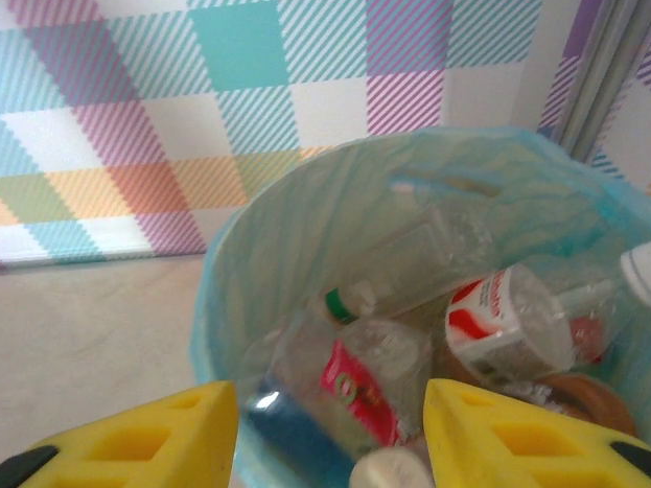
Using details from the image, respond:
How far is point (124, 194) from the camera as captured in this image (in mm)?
579

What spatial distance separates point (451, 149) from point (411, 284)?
0.343 feet

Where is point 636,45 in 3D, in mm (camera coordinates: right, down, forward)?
(311, -199, 411)

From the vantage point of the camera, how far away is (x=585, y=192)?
0.800ft

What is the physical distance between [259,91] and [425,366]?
0.358 m

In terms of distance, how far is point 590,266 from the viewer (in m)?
0.238

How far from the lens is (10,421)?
19.29 inches

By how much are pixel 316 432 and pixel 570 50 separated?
1.577 feet

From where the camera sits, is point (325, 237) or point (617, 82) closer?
point (325, 237)

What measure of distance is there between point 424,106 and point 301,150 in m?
0.161

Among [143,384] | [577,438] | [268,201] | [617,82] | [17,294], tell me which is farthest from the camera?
[17,294]

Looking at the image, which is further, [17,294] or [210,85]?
[17,294]

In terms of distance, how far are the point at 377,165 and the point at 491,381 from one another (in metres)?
0.170

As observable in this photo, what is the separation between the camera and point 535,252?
293 mm

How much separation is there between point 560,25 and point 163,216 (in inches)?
21.78

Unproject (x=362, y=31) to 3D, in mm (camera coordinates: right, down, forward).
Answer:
(38, -220, 424)

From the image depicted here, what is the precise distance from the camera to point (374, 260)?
34.6cm

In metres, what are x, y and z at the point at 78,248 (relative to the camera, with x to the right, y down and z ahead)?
(-0.398, 0.007, 0.655)

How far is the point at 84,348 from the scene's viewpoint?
55.0cm

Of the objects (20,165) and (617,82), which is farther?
(20,165)

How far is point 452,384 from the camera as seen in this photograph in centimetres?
8.5

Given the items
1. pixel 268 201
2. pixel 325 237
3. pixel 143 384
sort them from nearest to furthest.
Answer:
pixel 268 201 → pixel 325 237 → pixel 143 384

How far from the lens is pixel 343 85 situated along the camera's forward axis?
0.468 meters
